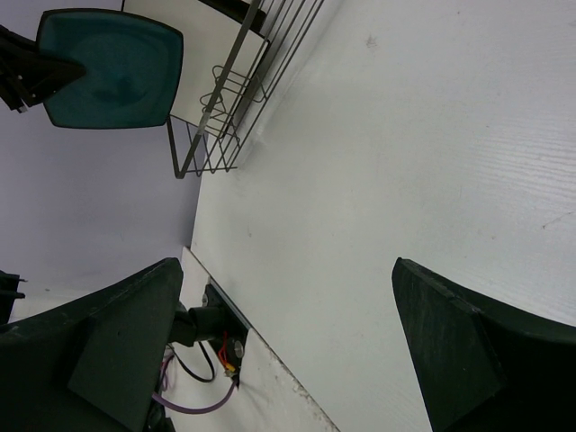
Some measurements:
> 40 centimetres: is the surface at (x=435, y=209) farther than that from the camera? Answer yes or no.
No
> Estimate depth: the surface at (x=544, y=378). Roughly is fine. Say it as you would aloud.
Six centimetres
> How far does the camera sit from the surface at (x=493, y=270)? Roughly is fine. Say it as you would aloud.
Twenty-seven centimetres
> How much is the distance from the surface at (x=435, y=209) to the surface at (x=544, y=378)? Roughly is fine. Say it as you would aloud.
Twenty-eight centimetres
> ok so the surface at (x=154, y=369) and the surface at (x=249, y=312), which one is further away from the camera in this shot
The surface at (x=249, y=312)
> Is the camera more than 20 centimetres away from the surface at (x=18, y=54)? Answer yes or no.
Yes
